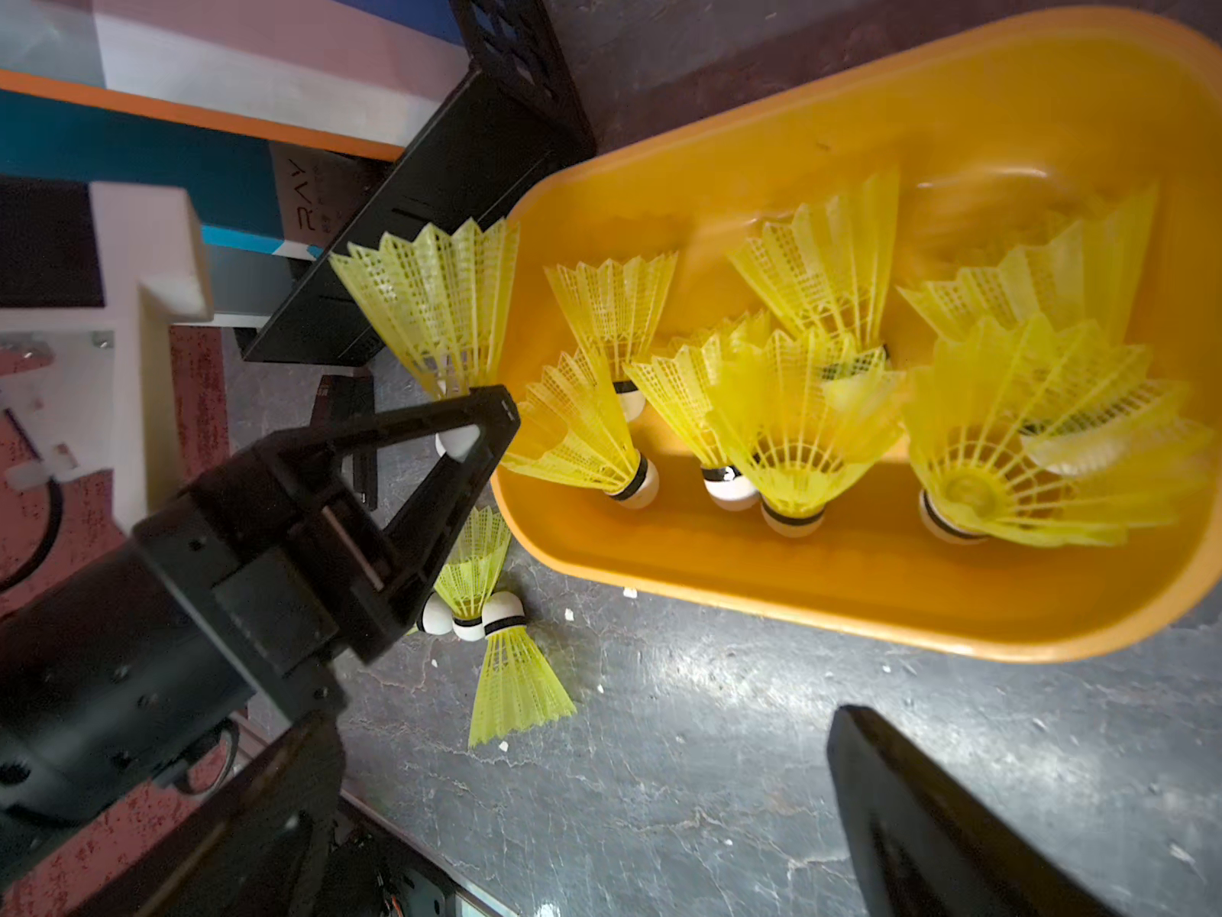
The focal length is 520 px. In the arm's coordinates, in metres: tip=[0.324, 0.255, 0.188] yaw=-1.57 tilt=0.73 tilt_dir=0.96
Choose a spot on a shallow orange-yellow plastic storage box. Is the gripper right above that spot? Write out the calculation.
Shallow orange-yellow plastic storage box: pixel (1032, 116)
Where the gripper would land: (787, 566)
Offset right in the image: about 0.067 m
Offset up in the image: about 0.142 m
Image right, in the arm's axes = (cos(yaw), sin(yaw)) = (cos(-1.57), sin(-1.57)) = (0.001, -1.000)
Image up, in the arm's axes = (-sin(yaw), cos(yaw)) = (1.000, 0.001)
Move = offset right * image right + offset up * image up = 0.067 * (0.001, -1.000) + 0.142 * (1.000, 0.001) = (0.142, -0.067) m
Goal = tip + move = (0.324, 0.255) + (0.142, -0.067) = (0.466, 0.188) m
Length of the move = sqrt(0.142^2 + (-0.067)^2) = 0.157 m
Lined up (within 0.02 m)? 0.157 >= 0.02, so no
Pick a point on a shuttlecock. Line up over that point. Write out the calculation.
Shuttlecock: pixel (610, 297)
Where the gripper would land: (787, 566)
Offset right in the image: about -0.073 m
Offset up in the image: about 0.104 m
Image right, in the arm's axes = (cos(yaw), sin(yaw)) = (cos(-1.57), sin(-1.57)) = (0.001, -1.000)
Image up, in the arm's axes = (-sin(yaw), cos(yaw)) = (1.000, 0.001)
Move = offset right * image right + offset up * image up = -0.073 * (0.001, -1.000) + 0.104 * (1.000, 0.001) = (0.104, 0.073) m
Goal = tip + move = (0.324, 0.255) + (0.104, 0.073) = (0.428, 0.328) m
Length of the move = sqrt(0.104^2 + 0.073^2) = 0.127 m
Already lined up (within 0.02 m)? 0.127 >= 0.02, so no
